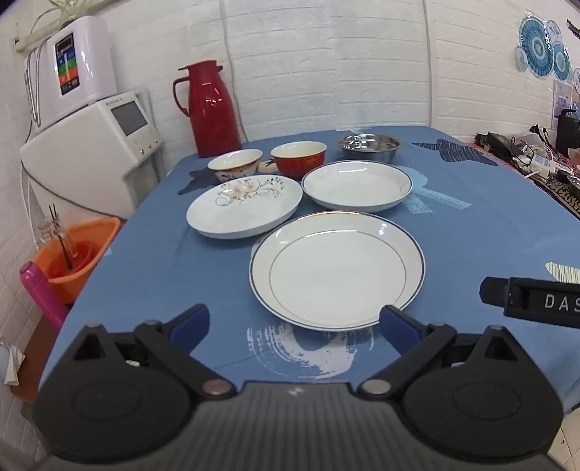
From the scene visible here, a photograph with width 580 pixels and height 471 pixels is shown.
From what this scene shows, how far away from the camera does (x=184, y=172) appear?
68.4cm

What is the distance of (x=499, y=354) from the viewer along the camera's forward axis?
67 mm

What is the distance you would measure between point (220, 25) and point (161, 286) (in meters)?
0.778

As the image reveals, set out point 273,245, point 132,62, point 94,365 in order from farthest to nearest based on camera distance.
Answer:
point 132,62 → point 273,245 → point 94,365

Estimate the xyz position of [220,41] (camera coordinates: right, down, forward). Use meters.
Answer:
(-0.220, -0.597, 0.663)

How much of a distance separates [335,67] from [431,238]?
26.88 inches

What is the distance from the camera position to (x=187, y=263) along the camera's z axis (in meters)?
0.343

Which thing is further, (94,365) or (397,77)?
(397,77)

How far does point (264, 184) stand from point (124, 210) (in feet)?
1.604

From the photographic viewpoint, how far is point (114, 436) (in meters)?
0.035

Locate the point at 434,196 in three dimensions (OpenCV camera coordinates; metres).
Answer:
(0.239, -0.067, 0.406)

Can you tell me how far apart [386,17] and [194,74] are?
0.637 metres

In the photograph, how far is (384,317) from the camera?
12.8cm

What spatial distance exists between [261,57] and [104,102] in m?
0.480

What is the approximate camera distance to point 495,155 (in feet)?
2.495

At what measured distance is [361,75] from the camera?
2.472 ft

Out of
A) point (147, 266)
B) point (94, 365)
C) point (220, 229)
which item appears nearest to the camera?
point (94, 365)

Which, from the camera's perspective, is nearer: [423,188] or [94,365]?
[94,365]

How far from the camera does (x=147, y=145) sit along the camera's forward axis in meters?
0.690

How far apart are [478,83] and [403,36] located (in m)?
0.368

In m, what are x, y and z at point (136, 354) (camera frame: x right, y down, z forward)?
(-0.054, 0.041, 0.078)

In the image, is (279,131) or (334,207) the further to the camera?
(279,131)

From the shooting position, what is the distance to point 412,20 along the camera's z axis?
0.633m
